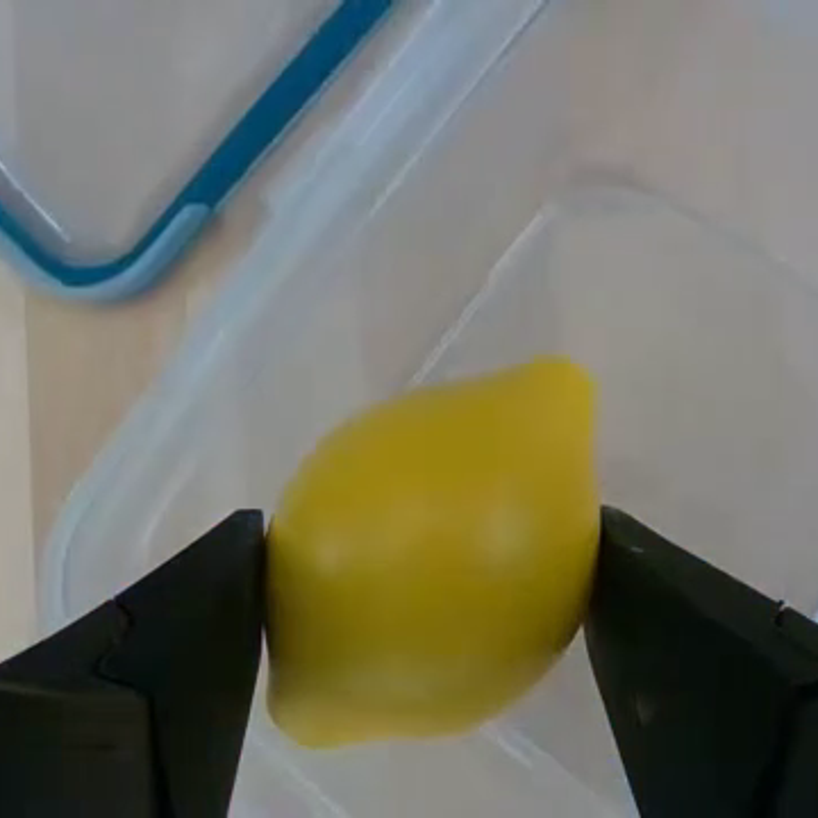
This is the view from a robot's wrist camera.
To pick up the yellow toy lemon @ column 435, row 526, how wide is it across?
around 0.040 meters

